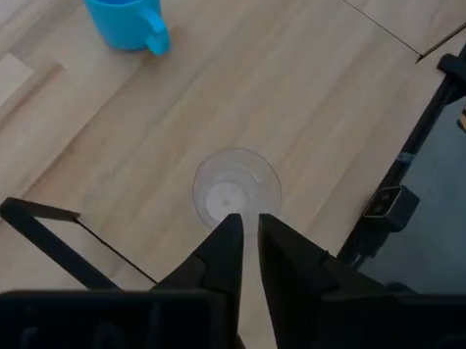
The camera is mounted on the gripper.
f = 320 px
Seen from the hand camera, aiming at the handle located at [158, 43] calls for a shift up.
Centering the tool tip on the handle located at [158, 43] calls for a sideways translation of 8.1 cm left.
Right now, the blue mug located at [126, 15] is 30.8 cm from the gripper tips.
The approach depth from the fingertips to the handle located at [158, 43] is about 28.2 cm.
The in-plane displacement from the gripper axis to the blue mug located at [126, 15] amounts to 11.1 cm left and 10.0 cm up.
